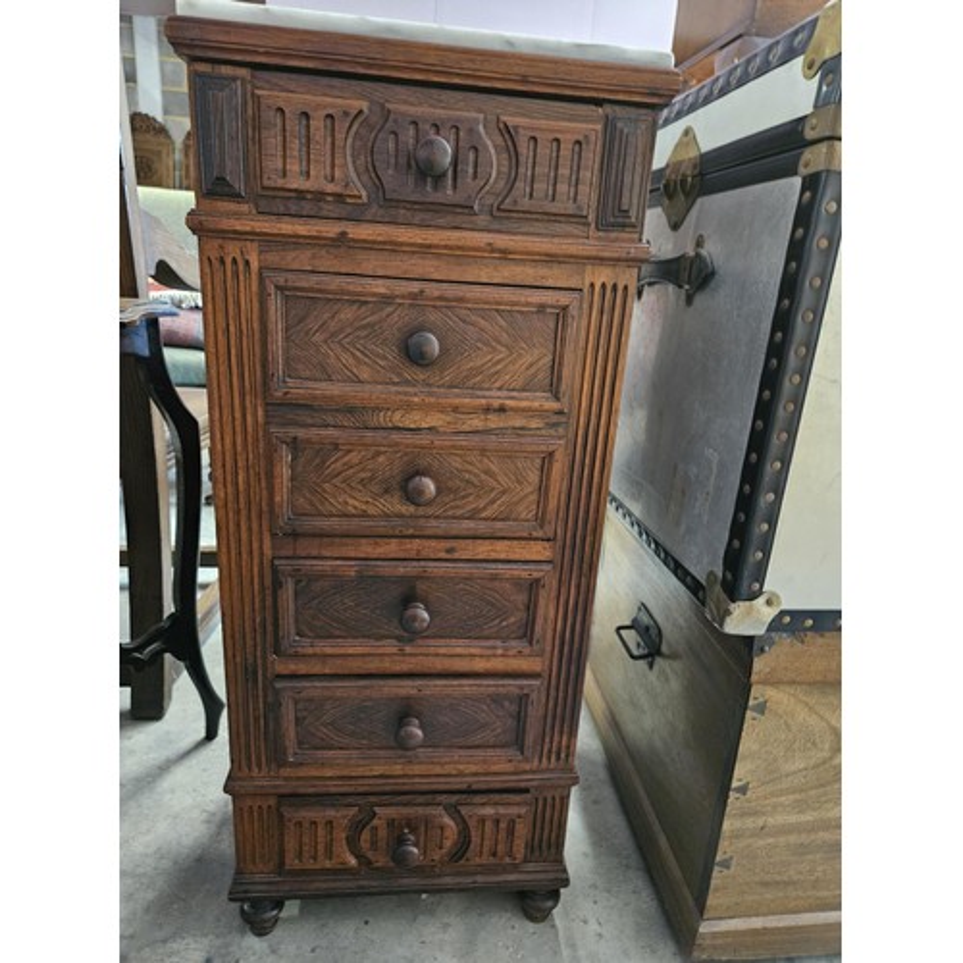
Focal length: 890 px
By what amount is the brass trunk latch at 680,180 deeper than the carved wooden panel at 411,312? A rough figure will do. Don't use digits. twenty-three centimetres
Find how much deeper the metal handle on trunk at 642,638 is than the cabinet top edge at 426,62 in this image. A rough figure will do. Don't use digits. thirty-nine centimetres
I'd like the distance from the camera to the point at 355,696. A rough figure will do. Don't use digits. eighty-four centimetres
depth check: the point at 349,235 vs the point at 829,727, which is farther the point at 829,727
